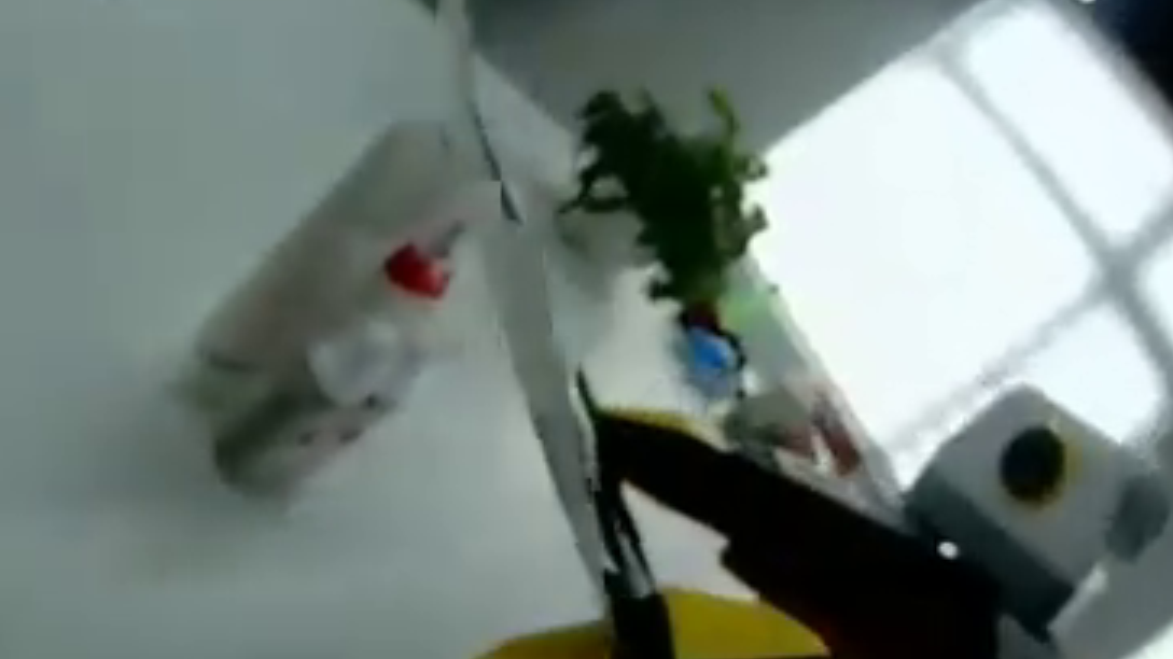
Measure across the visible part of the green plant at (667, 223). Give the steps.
Real size: about 29.9 cm
Edge pixels: (667, 117), (667, 298)
Apparent size = 298 - 117 = 181 px
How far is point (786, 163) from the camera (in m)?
2.607
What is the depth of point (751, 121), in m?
2.682
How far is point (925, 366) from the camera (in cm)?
229.0
